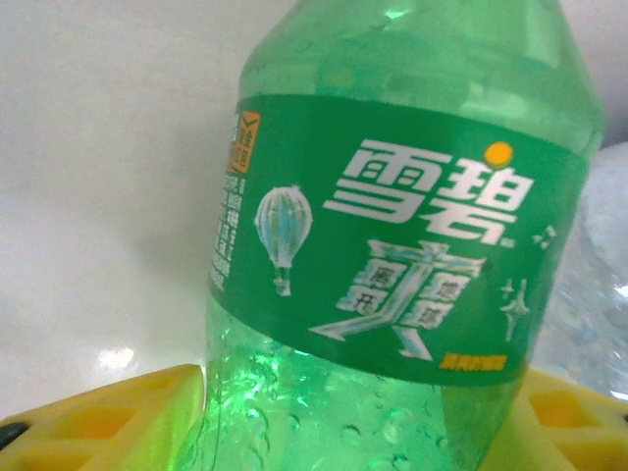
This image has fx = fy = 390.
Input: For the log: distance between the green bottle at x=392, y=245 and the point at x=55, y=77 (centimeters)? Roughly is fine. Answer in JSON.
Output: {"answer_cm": 9}
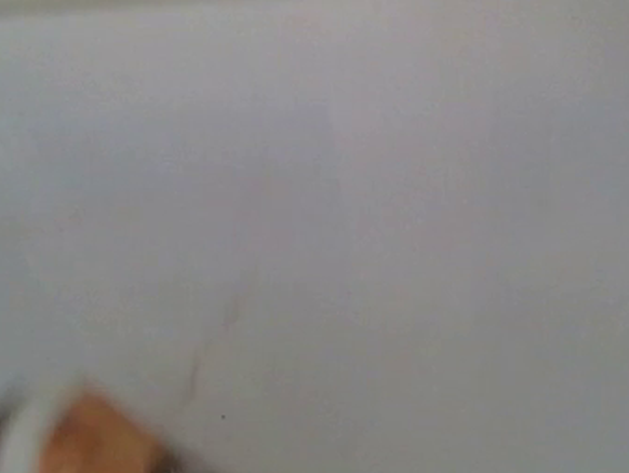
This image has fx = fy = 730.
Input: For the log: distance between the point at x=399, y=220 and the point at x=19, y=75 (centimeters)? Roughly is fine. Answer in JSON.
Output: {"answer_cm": 25}
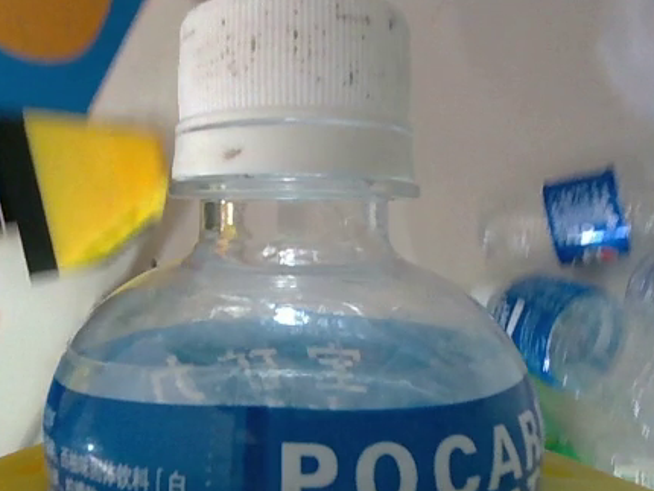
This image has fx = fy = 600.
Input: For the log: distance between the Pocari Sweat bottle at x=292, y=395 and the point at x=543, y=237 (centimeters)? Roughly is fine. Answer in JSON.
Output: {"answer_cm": 36}
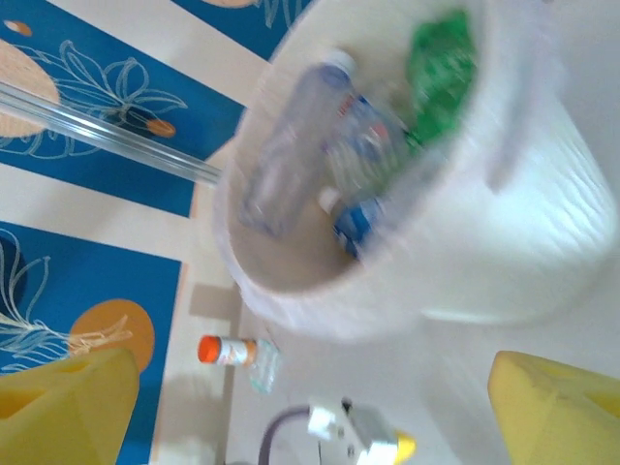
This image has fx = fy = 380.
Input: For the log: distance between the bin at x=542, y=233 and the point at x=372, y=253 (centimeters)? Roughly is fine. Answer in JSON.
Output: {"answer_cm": 14}
